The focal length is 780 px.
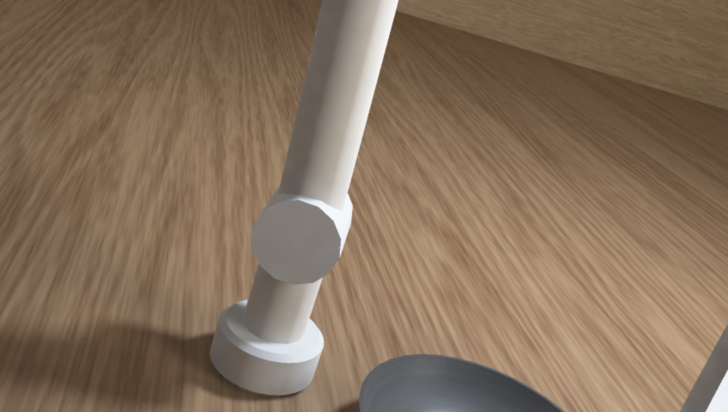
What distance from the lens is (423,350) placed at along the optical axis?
662 mm

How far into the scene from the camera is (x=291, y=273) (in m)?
0.507

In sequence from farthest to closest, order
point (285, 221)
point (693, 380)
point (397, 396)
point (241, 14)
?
point (241, 14), point (693, 380), point (397, 396), point (285, 221)

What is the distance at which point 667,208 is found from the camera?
1.382 metres

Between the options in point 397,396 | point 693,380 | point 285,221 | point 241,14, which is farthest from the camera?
point 241,14

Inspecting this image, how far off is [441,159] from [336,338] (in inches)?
24.82

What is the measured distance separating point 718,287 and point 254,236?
79.4cm

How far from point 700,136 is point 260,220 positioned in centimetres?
209.6

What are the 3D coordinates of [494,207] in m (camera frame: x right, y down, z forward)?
(0.181, 0.002, 1.082)

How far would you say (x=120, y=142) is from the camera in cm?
87.8

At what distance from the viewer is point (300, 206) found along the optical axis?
49.1 cm

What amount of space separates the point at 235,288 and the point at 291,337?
13.4 centimetres

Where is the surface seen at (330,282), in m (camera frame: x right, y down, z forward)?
(-0.031, 0.071, 0.723)

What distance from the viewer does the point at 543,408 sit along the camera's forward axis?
0.575 metres

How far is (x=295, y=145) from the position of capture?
0.495 m

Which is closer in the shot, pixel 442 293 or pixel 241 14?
pixel 442 293

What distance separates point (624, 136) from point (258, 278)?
1573 millimetres

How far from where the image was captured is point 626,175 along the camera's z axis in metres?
1.520

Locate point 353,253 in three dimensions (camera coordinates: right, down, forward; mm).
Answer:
(-11, 49, 798)

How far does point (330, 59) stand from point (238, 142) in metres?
0.553

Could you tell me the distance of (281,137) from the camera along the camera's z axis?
107.4 centimetres
